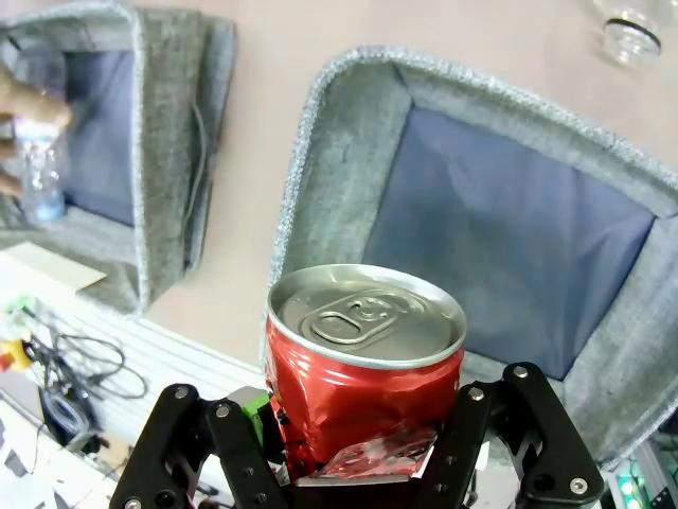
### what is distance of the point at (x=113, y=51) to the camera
Somewhere near 26.0 cm.

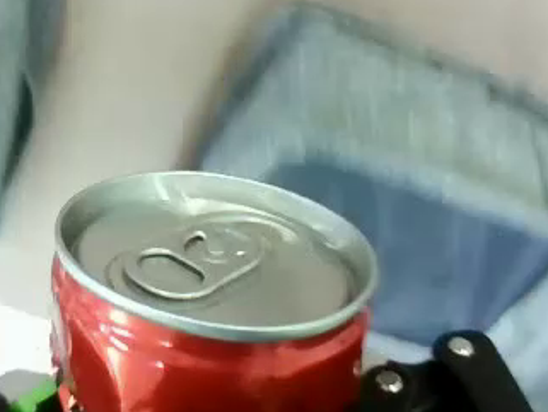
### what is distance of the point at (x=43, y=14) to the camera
Somewhere near 27.6 cm.

